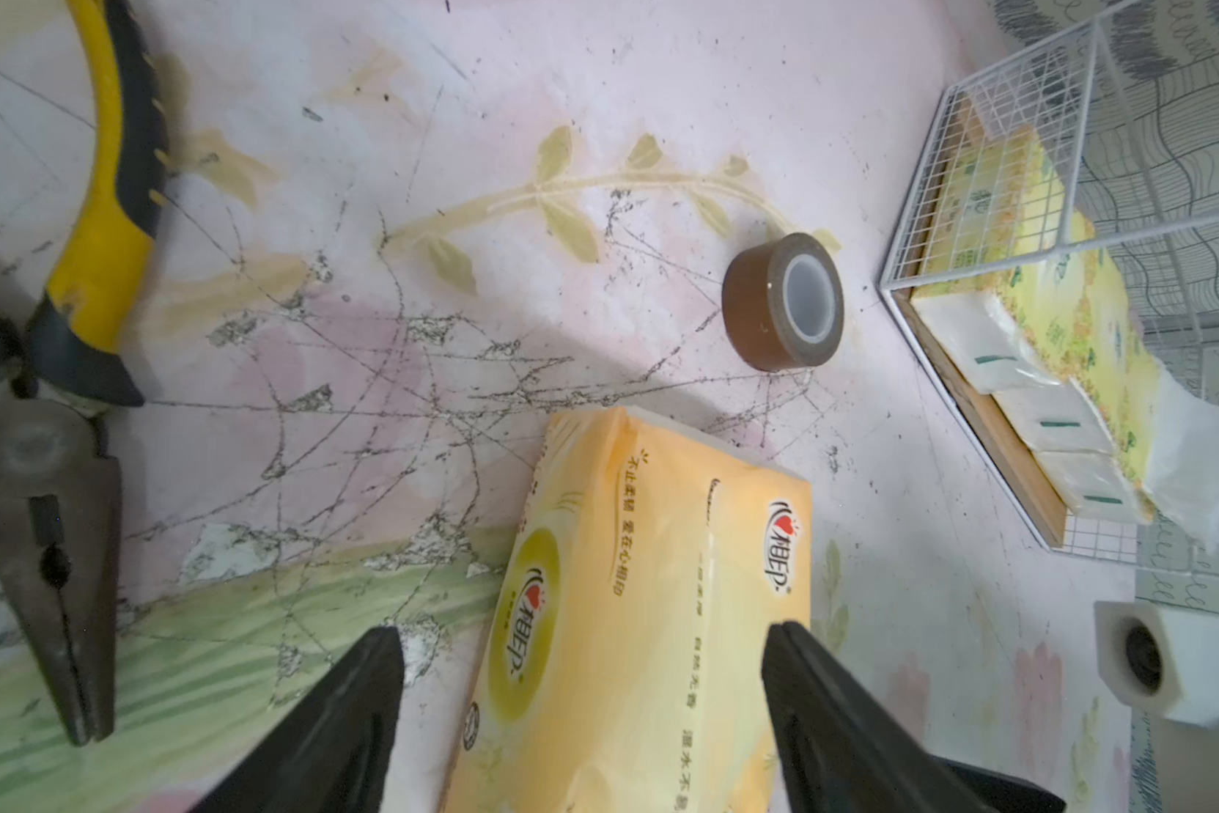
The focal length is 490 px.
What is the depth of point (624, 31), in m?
0.21
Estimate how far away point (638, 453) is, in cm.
13.5
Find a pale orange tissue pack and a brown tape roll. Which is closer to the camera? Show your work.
Pale orange tissue pack: pixel (615, 728), depth ≈ 11.7 cm
Brown tape roll: pixel (781, 291), depth ≈ 21.0 cm
Compare the depths: 11.7 < 21.0
Closer to the camera: pale orange tissue pack
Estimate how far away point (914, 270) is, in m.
0.30
